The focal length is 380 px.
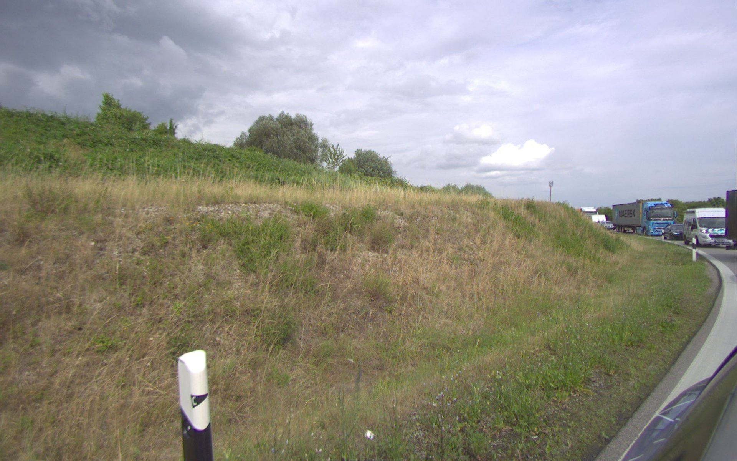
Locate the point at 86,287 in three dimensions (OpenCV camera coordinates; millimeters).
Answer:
(-3403, 731, 4679)

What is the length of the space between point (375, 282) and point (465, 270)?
3.27 meters

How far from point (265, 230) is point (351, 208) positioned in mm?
2791

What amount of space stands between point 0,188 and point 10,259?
157 cm

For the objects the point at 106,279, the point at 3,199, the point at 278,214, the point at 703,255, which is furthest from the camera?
the point at 703,255

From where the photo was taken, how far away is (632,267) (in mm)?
14838

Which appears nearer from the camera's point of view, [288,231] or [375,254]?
[288,231]

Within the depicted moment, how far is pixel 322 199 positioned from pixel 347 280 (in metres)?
3.19

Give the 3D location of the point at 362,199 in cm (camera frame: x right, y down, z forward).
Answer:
(-3, -71, 1051)

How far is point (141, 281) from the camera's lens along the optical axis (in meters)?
5.04

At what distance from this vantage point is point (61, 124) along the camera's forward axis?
1773 cm

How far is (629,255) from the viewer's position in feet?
59.7

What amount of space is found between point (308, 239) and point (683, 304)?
7496 mm

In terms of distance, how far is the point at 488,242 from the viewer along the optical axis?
11668 millimetres

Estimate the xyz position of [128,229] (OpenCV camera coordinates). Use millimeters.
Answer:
(-3550, 52, 5740)

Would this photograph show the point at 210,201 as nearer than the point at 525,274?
Yes

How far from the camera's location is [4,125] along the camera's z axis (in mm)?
15614

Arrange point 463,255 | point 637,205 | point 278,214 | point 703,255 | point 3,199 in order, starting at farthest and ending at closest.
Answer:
point 637,205
point 703,255
point 463,255
point 278,214
point 3,199

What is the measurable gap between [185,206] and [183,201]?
0.29m

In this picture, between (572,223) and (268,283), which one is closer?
(268,283)

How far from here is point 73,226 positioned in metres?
5.51

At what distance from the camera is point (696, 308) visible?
6989 mm

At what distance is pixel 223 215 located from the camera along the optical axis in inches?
271
